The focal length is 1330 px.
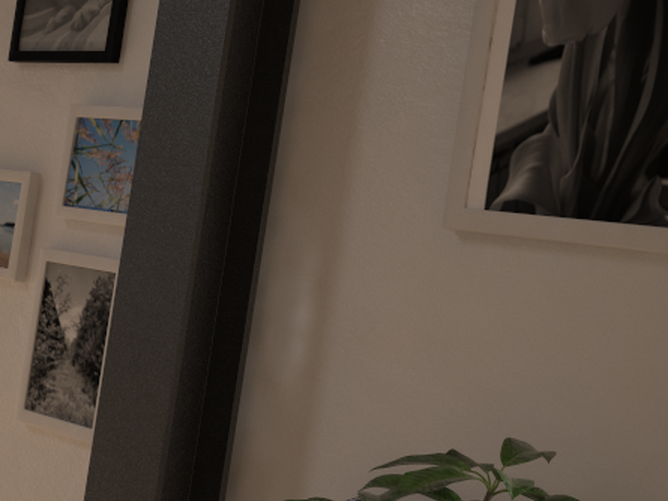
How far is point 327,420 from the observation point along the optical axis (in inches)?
69.3

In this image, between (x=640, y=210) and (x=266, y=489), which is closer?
(x=640, y=210)

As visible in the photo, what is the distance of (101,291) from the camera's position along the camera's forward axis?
2.02 m

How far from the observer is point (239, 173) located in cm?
184

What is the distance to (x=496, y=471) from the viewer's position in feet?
4.24

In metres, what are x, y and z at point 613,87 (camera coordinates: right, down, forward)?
(0.31, -0.18, 1.55)

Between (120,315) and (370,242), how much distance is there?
0.35 m

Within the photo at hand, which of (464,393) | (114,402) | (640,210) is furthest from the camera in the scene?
(114,402)

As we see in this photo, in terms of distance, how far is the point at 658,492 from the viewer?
1.49 m

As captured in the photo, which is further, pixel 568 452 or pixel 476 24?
pixel 476 24

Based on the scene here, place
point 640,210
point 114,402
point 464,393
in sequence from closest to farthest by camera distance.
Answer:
point 640,210, point 464,393, point 114,402

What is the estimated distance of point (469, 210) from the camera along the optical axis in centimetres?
164

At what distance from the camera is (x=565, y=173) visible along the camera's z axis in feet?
5.15

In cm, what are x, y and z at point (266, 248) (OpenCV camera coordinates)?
(-9, 0, 185)

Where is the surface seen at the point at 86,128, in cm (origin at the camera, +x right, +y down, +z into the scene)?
(-39, -19, 208)

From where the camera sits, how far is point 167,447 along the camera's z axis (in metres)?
1.70

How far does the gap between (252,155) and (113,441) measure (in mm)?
433

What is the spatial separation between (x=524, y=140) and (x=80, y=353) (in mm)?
804

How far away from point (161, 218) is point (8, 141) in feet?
1.97

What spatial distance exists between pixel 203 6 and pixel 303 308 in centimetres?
42

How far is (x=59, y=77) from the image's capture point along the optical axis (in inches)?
85.2

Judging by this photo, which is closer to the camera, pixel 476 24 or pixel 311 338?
pixel 476 24

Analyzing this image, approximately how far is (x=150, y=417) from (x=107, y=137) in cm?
53
